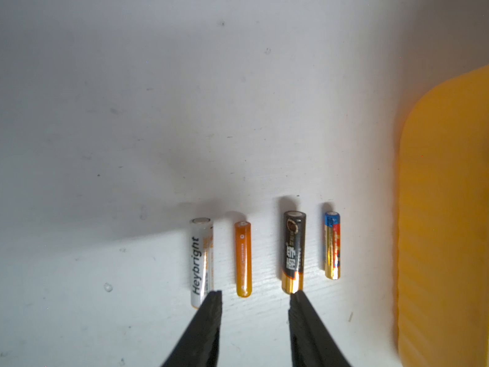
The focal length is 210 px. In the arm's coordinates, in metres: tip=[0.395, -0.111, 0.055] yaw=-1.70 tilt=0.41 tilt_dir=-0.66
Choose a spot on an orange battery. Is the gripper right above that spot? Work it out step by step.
Orange battery: at (243, 257)
Where the gripper would land: (246, 262)
Offset right in the picture ≈ -0.002 m
Offset up in the picture ≈ 0.004 m
Picture right, in the arm's axes = (cos(yaw), sin(yaw)) = (cos(-1.70), sin(-1.70)) = (-0.129, -0.992)
Picture up, in the arm's axes = (-sin(yaw), cos(yaw)) = (0.992, -0.129)
Move = offset right × picture right + offset up × picture up = -0.002 × (-0.129, -0.992) + 0.004 × (0.992, -0.129) = (0.004, 0.001) m
Target = tip + move = (0.395, -0.111) + (0.004, 0.001) = (0.399, -0.110) m
Length of the move = √(0.004² + 0.001²) = 0.004 m
Lined up (within 0.02 m)? 0.004 < 0.02, so yes
